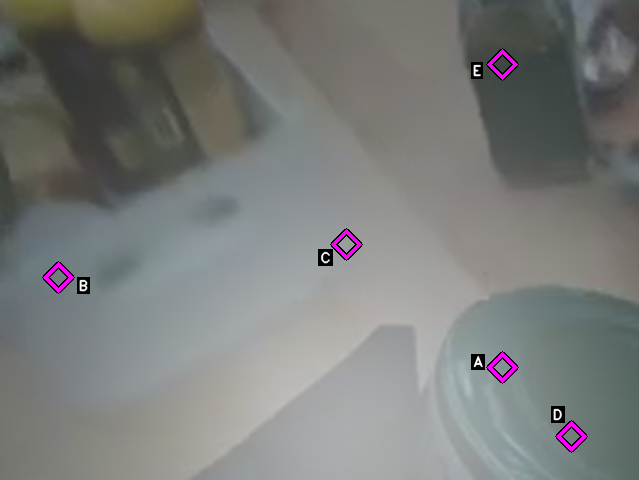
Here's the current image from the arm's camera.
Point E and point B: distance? Point E and point B are 17.7cm apart.
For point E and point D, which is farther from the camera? Given point E and point D, the farther one from the lens is point E.
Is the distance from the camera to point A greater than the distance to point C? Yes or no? no
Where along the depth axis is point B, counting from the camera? Point B sits 35.3cm from the camera.
